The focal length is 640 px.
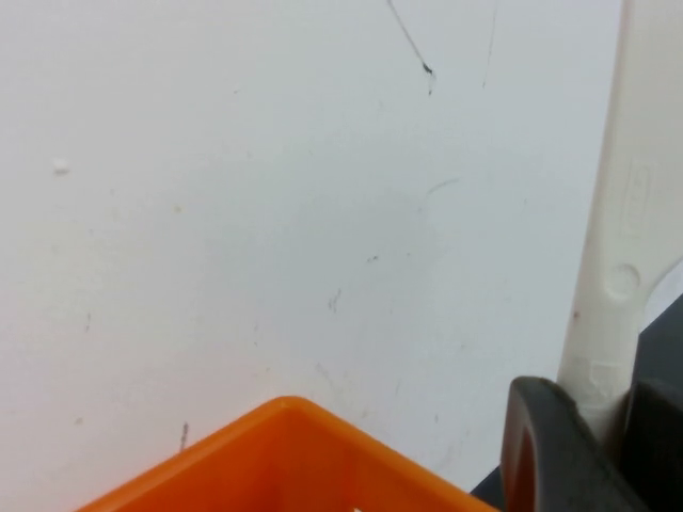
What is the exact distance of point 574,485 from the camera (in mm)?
77

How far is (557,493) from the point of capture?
0.248ft

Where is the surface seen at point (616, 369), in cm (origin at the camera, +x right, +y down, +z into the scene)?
(5.2, 2.0, 12.1)

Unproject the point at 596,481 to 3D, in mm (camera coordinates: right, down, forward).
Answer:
(31, 26, 78)

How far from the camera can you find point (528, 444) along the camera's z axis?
93 mm

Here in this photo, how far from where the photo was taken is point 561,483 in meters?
0.078

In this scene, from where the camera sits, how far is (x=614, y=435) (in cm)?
11.6

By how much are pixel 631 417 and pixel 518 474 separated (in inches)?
0.88

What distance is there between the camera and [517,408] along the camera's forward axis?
0.343 ft

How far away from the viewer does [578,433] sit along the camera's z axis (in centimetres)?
9.0

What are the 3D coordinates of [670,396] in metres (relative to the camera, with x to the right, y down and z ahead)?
(0.052, 0.021, 0.102)

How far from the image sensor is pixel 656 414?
3.97 inches

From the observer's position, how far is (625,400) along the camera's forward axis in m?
0.121
